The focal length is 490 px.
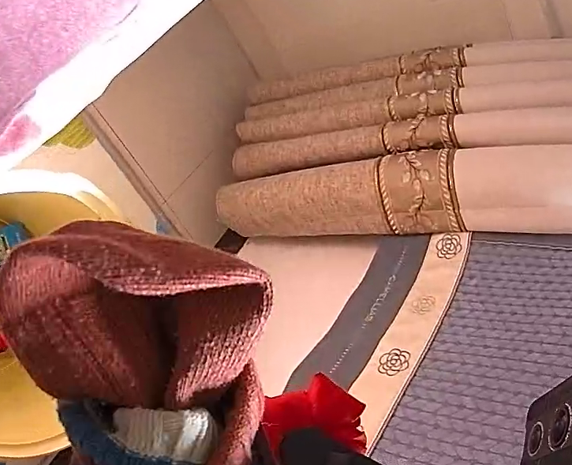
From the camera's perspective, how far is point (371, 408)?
19.74 inches

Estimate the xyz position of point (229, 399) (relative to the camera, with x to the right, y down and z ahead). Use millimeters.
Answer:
(-10, 31, 86)

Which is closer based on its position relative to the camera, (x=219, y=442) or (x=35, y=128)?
(x=219, y=442)

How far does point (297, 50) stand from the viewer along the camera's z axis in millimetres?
935

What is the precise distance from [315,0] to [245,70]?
258mm

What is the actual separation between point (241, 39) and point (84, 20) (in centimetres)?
85.4

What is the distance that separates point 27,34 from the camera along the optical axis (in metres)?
0.178

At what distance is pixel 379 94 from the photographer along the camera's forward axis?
0.734 meters

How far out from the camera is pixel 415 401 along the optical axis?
0.484 metres

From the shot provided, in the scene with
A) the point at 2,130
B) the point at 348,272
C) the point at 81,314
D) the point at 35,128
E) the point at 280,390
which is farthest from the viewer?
the point at 348,272

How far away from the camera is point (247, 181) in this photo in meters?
0.854

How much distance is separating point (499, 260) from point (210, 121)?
610mm

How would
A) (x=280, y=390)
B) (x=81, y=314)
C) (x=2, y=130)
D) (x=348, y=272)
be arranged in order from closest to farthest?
1. (x=81, y=314)
2. (x=2, y=130)
3. (x=280, y=390)
4. (x=348, y=272)

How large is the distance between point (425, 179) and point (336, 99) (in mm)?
230

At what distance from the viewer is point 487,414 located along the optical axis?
0.429 meters

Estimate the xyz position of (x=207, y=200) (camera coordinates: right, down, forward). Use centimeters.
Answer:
(-15.2, -6.4, 94.1)

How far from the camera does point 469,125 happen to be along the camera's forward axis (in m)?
0.618

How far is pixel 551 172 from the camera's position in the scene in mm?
535

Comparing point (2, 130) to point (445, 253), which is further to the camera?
point (445, 253)

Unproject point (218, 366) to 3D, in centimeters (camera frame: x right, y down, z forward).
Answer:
(-1.2, 2.4, 8.3)

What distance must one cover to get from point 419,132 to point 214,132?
1.468 feet

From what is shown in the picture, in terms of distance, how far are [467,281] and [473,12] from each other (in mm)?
431

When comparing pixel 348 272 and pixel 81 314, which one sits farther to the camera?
pixel 348 272
